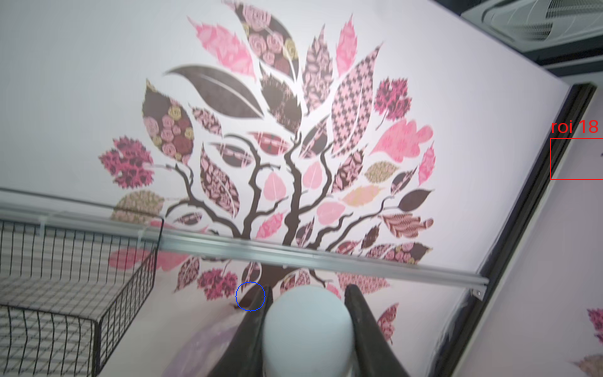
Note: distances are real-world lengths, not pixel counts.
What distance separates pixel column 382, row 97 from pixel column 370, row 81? ~39 mm.
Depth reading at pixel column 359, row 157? ~452 mm.
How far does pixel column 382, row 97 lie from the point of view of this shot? ~428 mm.
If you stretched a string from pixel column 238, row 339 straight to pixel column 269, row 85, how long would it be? ~379 mm.
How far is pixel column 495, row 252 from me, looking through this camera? ~598 mm.
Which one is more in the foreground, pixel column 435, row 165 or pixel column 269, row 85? Pixel column 269, row 85.
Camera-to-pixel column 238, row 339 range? ~64 mm.
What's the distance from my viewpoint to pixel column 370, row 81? ~415 mm.
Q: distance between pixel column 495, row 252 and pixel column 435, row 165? ~341 mm.
